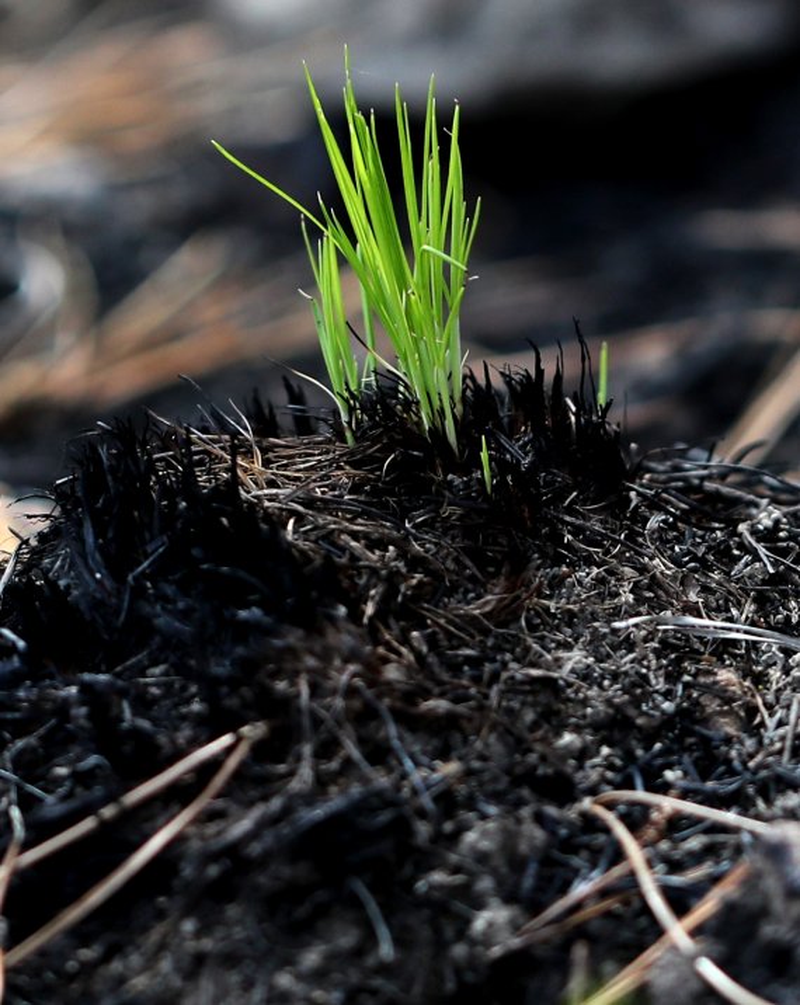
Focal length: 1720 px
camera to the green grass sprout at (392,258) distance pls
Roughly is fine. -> It's 0.35 meters away.
